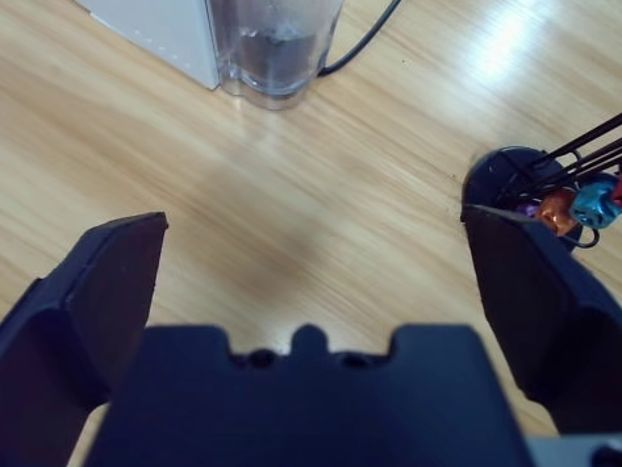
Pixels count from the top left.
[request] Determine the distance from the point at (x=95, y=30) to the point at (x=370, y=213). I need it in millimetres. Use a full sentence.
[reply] The distance of the point at (x=95, y=30) from the point at (x=370, y=213) is about 279 millimetres.
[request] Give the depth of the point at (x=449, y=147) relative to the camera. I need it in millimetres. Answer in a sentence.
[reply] The camera's distance to the point at (x=449, y=147) comes out to 352 millimetres.
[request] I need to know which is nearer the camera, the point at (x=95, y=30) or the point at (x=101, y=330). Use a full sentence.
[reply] Of the point at (x=95, y=30) and the point at (x=101, y=330), the camera is closer to the point at (x=101, y=330).
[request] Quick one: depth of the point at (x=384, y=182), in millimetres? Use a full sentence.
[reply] Measured from the camera, the point at (x=384, y=182) is 337 millimetres away.
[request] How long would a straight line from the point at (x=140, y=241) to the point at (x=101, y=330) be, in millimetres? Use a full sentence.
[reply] The direct distance between the point at (x=140, y=241) and the point at (x=101, y=330) works out to 28 millimetres.
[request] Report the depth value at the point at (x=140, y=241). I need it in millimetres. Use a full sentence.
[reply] Measured from the camera, the point at (x=140, y=241) is 106 millimetres away.
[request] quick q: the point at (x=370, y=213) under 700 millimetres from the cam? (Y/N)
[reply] Y
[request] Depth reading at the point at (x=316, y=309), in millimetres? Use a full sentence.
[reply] The camera sees the point at (x=316, y=309) at a depth of 307 millimetres.
